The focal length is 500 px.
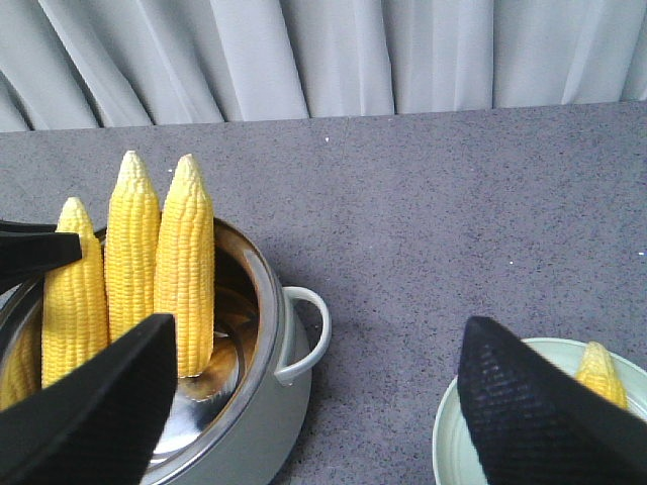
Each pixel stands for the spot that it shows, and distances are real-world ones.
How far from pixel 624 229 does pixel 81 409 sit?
55.8 cm

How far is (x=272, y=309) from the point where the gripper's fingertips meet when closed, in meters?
0.254

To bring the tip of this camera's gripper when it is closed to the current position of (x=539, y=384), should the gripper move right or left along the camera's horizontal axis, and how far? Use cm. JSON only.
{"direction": "right", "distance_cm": 3.7}

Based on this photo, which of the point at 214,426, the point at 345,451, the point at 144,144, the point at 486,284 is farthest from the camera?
the point at 144,144

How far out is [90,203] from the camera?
0.685m

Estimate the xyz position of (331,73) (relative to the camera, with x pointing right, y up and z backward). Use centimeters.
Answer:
(1.2, 21.0, -67.7)

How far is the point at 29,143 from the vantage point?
2.645 ft

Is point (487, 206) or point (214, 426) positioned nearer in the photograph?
point (214, 426)

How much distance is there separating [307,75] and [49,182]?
404mm

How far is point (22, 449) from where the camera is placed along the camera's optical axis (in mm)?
64

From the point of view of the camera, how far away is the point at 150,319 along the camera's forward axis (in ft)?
0.353

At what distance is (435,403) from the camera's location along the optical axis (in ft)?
1.436

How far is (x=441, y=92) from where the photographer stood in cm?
67.1

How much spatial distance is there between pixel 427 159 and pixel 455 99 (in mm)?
103

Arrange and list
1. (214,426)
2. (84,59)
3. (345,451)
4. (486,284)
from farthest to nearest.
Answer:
(84,59)
(486,284)
(345,451)
(214,426)

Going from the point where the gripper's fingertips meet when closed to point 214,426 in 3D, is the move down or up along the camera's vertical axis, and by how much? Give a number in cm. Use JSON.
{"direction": "down", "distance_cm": 9.6}

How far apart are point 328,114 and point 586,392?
0.665 m

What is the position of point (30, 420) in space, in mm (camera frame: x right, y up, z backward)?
(-41, -27, -72)

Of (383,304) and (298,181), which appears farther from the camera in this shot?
(298,181)

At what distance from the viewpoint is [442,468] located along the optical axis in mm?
384

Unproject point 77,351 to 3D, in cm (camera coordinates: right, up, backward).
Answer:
(-19.5, -9.8, -40.4)

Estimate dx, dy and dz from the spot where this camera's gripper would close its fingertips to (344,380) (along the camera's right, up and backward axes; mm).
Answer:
(20, -111, -344)

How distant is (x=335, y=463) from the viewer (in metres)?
0.420

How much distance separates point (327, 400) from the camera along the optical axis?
45.5cm

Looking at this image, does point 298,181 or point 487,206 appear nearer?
point 487,206

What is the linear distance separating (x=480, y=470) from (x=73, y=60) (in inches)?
27.37

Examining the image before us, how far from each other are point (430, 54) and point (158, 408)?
0.619 meters
